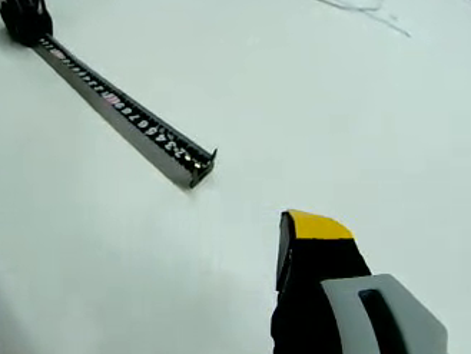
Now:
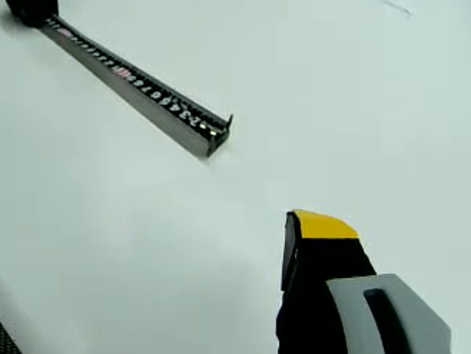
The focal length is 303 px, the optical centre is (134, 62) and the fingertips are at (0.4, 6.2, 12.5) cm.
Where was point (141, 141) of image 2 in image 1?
[125, 169]
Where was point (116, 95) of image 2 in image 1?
[104, 121]
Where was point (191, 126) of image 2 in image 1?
[175, 158]
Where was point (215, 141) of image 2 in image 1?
[198, 174]
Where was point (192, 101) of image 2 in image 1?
[178, 131]
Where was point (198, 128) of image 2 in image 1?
[182, 159]
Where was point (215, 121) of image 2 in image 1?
[200, 154]
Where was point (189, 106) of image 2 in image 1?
[175, 137]
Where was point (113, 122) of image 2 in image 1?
[101, 147]
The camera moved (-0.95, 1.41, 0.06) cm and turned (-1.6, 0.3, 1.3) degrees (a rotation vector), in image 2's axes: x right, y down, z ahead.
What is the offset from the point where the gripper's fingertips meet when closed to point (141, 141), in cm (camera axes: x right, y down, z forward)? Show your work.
Match in image 1: (125, 169)
Lens distortion: too large to triangulate
Estimated depth ≈ 19.8 cm
Right of the camera = (x - centre x) × depth / focal length = (141 - 134) × 19.8 / 303 = 0.5 cm
Down from the camera = (y - centre y) × depth / focal length = (141 - 62) × 19.8 / 303 = 5.2 cm
From the fingertips = (right, down, depth) - fingertips = (0.5, 5.2, 19.8) - (0.4, 6.2, 12.5) = (0.1, -1.0, 7.3) cm
Between the fingers? no
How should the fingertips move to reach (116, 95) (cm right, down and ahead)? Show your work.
Match in image 1: (104, 121)
Lens distortion: small
Without the rotation = (104, 121) rotated by (1.6, -0.3, -1.3) degrees = (104, 113)
Shift in y = 113 - 95 = 18 px
Pixels from centre = 113 - 62 = 51 px
Depth = (focal length × move down - pixels from centre × move ahead) / shift = (303 × 1.41 - 51 × 0.06) / 18 = (427.23 - 3.06) / 18 = 424.17 / 18 = 23.6 cm
Right of the camera = (x - centre x) × depth / focal length = (116 - 134) × 23.6 / 303 = -1.4 cm
Down from the camera = (y - centre y) × depth / focal length = (95 - 62) × 23.6 / 303 = 2.6 cm
From the fingertips = (right, down, depth) - fingertips = (-1.4, 2.6, 23.6) - (0.4, 6.2, 12.5) = (-1.8, -3.6, 11.1) cm
Between the fingers? no
